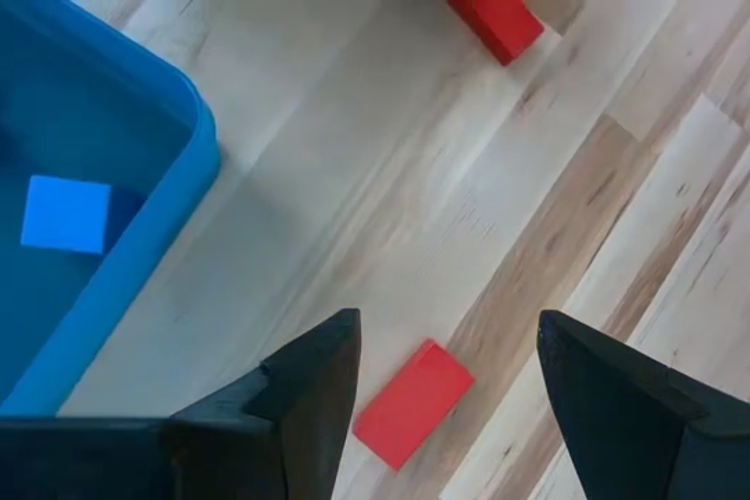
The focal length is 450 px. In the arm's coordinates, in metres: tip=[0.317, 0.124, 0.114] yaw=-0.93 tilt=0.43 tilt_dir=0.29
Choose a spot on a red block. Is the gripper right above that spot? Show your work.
Red block: at (414, 403)
Where the gripper would land: (400, 303)
Offset right in the picture ≈ 0.006 m
Offset up in the picture ≈ -0.048 m
Picture right, in the arm's axes = (cos(yaw), sin(yaw)) = (cos(-0.93), sin(-0.93)) = (0.598, -0.802)
Picture up, in the arm's axes = (-sin(yaw), cos(yaw)) = (0.802, 0.598)
Move = offset right × picture right + offset up × picture up = 0.006 × (0.598, -0.802) + (-0.048) × (0.802, 0.598) = (-0.035, -0.034) m
Goal = tip + move = (0.317, 0.124) + (-0.035, -0.034) = (0.282, 0.090) m
Length of the move = √((-0.035)² + (-0.034)²) = 0.049 m
Lined up (within 0.02 m)? 0.049 ≥ 0.02, so no
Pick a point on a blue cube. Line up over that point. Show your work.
Blue cube: at (65, 215)
Where the gripper would land: (400, 303)
Offset right in the picture ≈ -0.140 m
Offset up in the picture ≈ 0.040 m
Picture right, in the arm's axes = (cos(yaw), sin(yaw)) = (cos(-0.93), sin(-0.93)) = (0.598, -0.802)
Picture up, in the arm's axes = (-sin(yaw), cos(yaw)) = (0.802, 0.598)
Move = offset right × picture right + offset up × picture up = -0.140 × (0.598, -0.802) + 0.040 × (0.802, 0.598) = (-0.052, 0.136) m
Goal = tip + move = (0.317, 0.124) + (-0.052, 0.136) = (0.265, 0.260) m
Length of the move = √((-0.052)² + 0.136²) = 0.146 m
Lined up already (within 0.02 m)? 0.146 ≥ 0.02, so no
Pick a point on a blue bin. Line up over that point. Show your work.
Blue bin: at (95, 153)
Where the gripper would land: (400, 303)
Offset right in the picture ≈ -0.145 m
Offset up in the picture ≈ 0.073 m
Picture right, in the arm's axes = (cos(yaw), sin(yaw)) = (cos(-0.93), sin(-0.93)) = (0.598, -0.802)
Picture up, in the arm's axes = (-sin(yaw), cos(yaw)) = (0.802, 0.598)
Move = offset right × picture right + offset up × picture up = -0.145 × (0.598, -0.802) + 0.073 × (0.802, 0.598) = (-0.028, 0.160) m
Goal = tip + move = (0.317, 0.124) + (-0.028, 0.160) = (0.289, 0.284) m
Length of the move = √((-0.028)² + 0.160²) = 0.162 m
Lined up already (within 0.02 m)? 0.162 ≥ 0.02, so no
